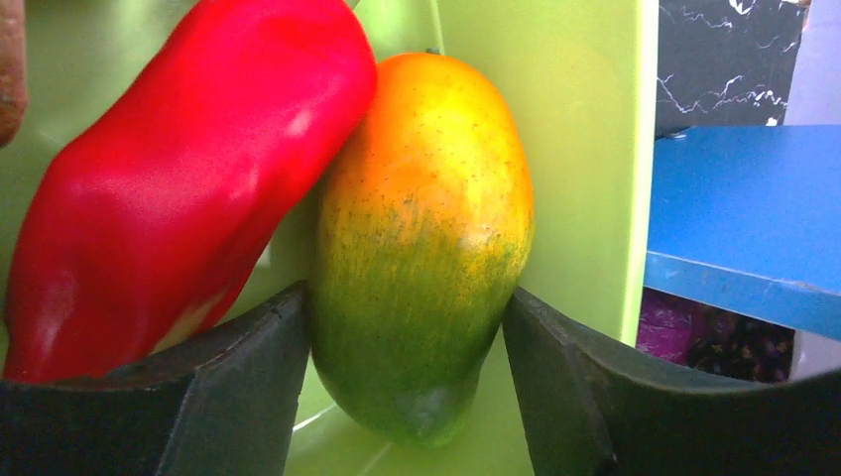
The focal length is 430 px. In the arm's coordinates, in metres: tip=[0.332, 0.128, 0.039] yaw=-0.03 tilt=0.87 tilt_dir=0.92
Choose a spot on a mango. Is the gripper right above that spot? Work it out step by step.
Mango: at (421, 248)
Where the gripper would land: (405, 293)
Gap right in the image ≈ -0.018 m (as if seen from straight overhead; perspective puts the point's pixel right of the landing spot)
Gap up in the image ≈ 0.024 m
Image right, in the arm's axes = (cos(yaw), sin(yaw)) = (cos(-0.03), sin(-0.03)) = (1.000, -0.030)
Image up, in the arm's axes = (-sin(yaw), cos(yaw)) = (0.030, 1.000)
Move = gap right × image right + gap up × image up = -0.018 × (1.000, -0.030) + 0.024 × (0.030, 1.000) = (-0.017, 0.025) m
Goal = tip + move = (0.332, 0.128) + (-0.017, 0.025) = (0.315, 0.153) m
Distance to move = √((-0.017)² + 0.025²) = 0.030 m
Lined up (within 0.02 m)? 0.030 ≥ 0.02, so no
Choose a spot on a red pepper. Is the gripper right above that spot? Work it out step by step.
Red pepper: at (179, 188)
Where the gripper would land: (405, 293)
Gap right in the image ≈ -0.069 m
Gap up in the image ≈ 0.042 m
Image right, in the arm's axes = (cos(yaw), sin(yaw)) = (cos(-0.03), sin(-0.03)) = (1.000, -0.030)
Image up, in the arm's axes = (-sin(yaw), cos(yaw)) = (0.030, 1.000)
Move = gap right × image right + gap up × image up = -0.069 × (1.000, -0.030) + 0.042 × (0.030, 1.000) = (-0.068, 0.044) m
Goal = tip + move = (0.332, 0.128) + (-0.068, 0.044) = (0.264, 0.172) m
Distance to move = √((-0.068)² + 0.044²) = 0.081 m
Lined up (within 0.02 m)? 0.081 ≥ 0.02, so no
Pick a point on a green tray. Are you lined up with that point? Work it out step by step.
Green tray: at (585, 149)
Where the gripper would land: (405, 293)
Gap right in the image ≈ 0.029 m
Gap up in the image ≈ 0.049 m
Image right, in the arm's axes = (cos(yaw), sin(yaw)) = (cos(-0.03), sin(-0.03)) = (1.000, -0.030)
Image up, in the arm's axes = (-sin(yaw), cos(yaw)) = (0.030, 1.000)
Move = gap right × image right + gap up × image up = 0.029 × (1.000, -0.030) + 0.049 × (0.030, 1.000) = (0.030, 0.048) m
Goal = tip + move = (0.332, 0.128) + (0.030, 0.048) = (0.362, 0.176) m
Distance to move = √(0.030² + 0.048²) = 0.057 m
Lined up (within 0.02 m)? 0.057 ≥ 0.02, so no
